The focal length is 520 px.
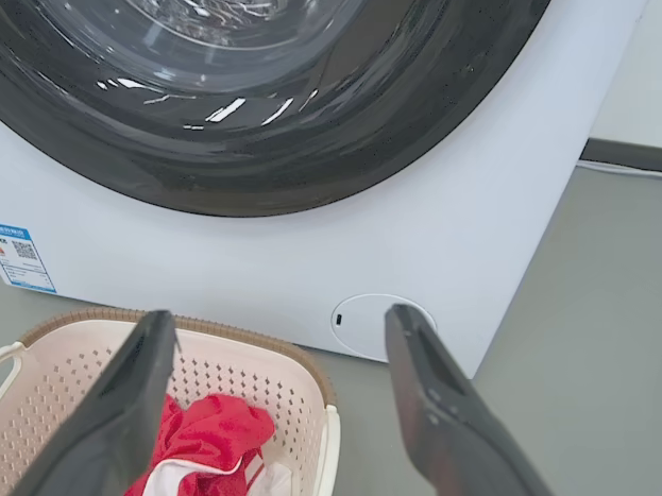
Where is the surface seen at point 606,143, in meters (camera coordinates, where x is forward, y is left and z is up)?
(1.034, -0.502, 0.191)

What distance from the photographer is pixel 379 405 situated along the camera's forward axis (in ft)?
2.039

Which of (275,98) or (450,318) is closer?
(275,98)

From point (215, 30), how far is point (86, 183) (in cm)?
22.0

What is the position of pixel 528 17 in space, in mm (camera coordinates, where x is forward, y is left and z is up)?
(359, -125, 148)

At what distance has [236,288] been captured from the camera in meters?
0.611

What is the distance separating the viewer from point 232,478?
45.7cm

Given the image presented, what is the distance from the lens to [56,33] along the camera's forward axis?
0.434m

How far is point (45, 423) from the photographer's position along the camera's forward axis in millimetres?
469

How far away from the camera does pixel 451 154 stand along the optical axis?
0.451 metres

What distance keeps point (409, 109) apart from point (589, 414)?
0.437m

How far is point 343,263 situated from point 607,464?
35.6 cm

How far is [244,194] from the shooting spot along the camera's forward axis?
477mm

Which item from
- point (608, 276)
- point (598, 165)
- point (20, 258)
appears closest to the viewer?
point (20, 258)

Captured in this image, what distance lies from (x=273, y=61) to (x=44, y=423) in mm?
393

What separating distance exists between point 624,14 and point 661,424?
477 mm

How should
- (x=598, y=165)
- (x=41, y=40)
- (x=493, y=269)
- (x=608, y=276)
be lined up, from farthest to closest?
(x=598, y=165), (x=608, y=276), (x=493, y=269), (x=41, y=40)

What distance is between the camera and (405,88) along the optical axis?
406 mm

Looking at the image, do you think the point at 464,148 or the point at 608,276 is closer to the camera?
the point at 464,148

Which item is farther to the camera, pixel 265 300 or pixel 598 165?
pixel 598 165

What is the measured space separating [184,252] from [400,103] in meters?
0.300

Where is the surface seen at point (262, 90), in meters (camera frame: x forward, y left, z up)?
(0.441, 0.057, 0.131)

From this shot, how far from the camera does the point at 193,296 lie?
2.090ft
